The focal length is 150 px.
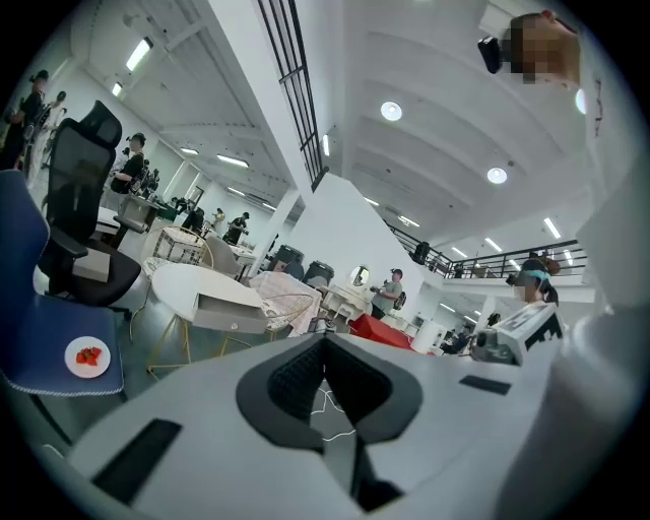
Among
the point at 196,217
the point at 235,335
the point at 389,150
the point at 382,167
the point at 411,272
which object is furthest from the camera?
the point at 382,167

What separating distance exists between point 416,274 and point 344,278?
208.4 centimetres

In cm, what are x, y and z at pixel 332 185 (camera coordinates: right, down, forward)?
(25.4, -224.3, 437.6)

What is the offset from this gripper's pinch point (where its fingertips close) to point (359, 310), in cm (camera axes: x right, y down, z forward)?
(91.5, 130.3, 379.5)

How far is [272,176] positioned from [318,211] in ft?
5.529

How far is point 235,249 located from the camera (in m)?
2.940

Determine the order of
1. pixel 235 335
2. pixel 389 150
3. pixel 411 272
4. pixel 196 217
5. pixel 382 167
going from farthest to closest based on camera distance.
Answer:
1. pixel 382 167
2. pixel 389 150
3. pixel 411 272
4. pixel 196 217
5. pixel 235 335

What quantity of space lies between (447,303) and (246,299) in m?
9.023

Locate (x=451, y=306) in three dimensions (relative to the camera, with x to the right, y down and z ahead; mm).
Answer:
(6519, 2413, 6372)

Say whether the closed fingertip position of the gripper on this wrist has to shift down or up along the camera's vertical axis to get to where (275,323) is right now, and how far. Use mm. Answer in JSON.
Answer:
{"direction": "down", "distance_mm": 389}

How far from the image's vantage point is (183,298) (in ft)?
1.348

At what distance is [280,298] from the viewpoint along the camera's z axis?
1.499 meters

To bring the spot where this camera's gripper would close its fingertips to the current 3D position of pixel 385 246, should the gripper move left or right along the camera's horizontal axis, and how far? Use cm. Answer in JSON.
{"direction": "right", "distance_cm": 169.3}

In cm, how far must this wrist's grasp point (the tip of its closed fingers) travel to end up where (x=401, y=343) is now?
120.4

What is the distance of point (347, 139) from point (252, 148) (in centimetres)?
348.1

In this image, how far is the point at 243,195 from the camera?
19.568 ft

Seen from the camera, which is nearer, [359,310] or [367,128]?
[359,310]

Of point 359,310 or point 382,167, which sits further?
point 382,167

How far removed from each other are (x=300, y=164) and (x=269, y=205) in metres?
3.562

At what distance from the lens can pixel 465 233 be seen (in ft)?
19.645

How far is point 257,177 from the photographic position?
4399mm

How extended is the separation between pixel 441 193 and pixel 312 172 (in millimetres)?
5438

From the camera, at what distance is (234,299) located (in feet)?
1.627

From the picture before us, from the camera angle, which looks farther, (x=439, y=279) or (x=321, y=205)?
(x=439, y=279)

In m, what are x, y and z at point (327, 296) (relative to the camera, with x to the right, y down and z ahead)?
(0.070, 0.781, 3.195)

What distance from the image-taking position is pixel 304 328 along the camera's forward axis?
148.2 cm

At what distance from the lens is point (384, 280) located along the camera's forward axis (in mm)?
4011
